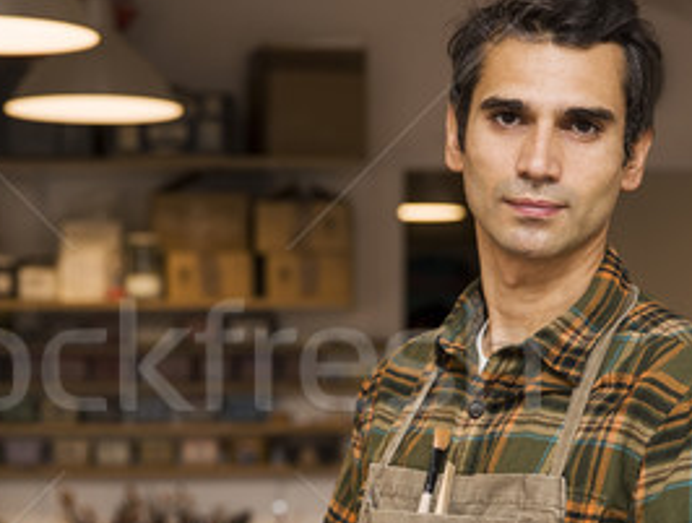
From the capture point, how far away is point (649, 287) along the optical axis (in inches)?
263

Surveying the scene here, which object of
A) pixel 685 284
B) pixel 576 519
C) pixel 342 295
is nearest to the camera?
pixel 576 519

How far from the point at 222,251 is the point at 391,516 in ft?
13.3

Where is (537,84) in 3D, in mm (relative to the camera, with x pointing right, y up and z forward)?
(174, 161, 1671)

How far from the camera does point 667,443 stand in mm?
1533

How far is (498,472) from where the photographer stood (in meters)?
1.66

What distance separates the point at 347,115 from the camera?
5699 mm

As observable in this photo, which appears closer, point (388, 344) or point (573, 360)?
point (573, 360)

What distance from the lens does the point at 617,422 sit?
158cm

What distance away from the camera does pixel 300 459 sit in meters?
5.85

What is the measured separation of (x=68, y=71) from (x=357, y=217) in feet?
7.12

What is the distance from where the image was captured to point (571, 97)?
167cm

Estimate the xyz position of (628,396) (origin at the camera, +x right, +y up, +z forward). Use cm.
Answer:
(25, -12, 159)

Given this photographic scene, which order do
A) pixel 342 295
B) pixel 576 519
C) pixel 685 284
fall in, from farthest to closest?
pixel 685 284, pixel 342 295, pixel 576 519

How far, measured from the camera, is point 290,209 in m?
5.70

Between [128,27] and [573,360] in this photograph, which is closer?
[573,360]

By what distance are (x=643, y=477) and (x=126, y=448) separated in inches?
172

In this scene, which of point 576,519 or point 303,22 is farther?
point 303,22

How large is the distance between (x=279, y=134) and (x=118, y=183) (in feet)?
2.20

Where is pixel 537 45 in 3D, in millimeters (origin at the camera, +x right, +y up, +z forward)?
(174, 198, 1681)

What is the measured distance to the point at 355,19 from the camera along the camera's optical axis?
6.09 meters

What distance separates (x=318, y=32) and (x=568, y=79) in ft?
14.7

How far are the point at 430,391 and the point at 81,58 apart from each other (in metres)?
2.34
